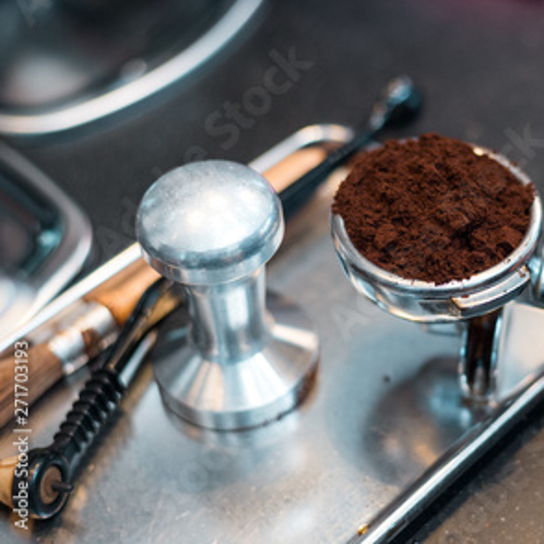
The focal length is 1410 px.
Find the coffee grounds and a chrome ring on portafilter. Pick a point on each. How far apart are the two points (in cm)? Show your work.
Coffee grounds: at (433, 210), depth ≈ 46.5 cm
Chrome ring on portafilter: at (456, 296), depth ≈ 44.9 cm
Offset across the image ≈ 2.9 cm
Depth offset = 46.5 - 44.9 = 1.6 cm
Total distance = √(offset across the image² + depth offset²) = √(2.9² + 1.6²) = 3.3 cm
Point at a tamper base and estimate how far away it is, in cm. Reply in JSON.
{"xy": [237, 378], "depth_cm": 50.2}
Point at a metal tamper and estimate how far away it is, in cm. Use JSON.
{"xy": [224, 298], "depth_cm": 48.2}
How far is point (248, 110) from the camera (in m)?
0.622
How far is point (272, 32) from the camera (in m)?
0.665
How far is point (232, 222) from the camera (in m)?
0.451
